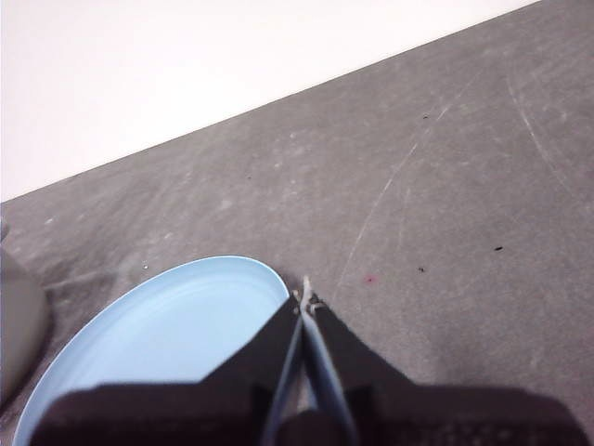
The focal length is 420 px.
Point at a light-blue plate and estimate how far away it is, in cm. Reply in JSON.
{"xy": [174, 327], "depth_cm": 33.2}
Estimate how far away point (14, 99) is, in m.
0.76
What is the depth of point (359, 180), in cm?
41.7
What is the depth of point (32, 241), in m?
0.62
